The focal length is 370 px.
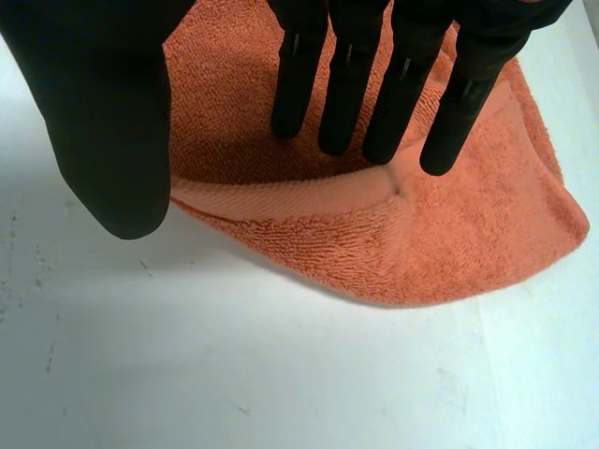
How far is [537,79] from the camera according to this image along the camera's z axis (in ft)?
1.35

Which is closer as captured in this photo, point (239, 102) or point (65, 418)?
point (65, 418)

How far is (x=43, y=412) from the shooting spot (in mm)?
109

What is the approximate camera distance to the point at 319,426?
151 millimetres

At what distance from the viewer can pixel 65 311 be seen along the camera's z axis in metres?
0.12

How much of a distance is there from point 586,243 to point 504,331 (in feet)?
0.66

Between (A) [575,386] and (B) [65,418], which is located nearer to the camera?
(B) [65,418]

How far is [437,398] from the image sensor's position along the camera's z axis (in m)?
0.19

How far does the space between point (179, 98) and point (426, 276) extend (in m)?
0.15

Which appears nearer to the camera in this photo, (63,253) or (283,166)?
(63,253)

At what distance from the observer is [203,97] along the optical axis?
163 mm

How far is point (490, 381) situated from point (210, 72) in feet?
0.77

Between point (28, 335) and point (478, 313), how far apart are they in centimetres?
23.2

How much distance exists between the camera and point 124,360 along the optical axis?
0.394ft

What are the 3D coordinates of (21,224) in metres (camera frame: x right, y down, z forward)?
(-0.087, 0.001, 0.115)

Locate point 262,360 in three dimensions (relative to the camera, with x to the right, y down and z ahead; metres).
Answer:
(-0.013, 0.055, 0.144)

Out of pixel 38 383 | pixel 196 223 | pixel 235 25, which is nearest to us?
pixel 38 383

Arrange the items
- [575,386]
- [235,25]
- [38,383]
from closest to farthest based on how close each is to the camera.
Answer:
[38,383] → [235,25] → [575,386]

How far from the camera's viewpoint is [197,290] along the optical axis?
0.14 metres

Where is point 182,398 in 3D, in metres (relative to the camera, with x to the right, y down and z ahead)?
(-0.039, 0.060, 0.125)

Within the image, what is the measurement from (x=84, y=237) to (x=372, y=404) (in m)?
0.14

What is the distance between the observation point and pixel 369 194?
183mm

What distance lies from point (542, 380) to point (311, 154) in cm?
23.0
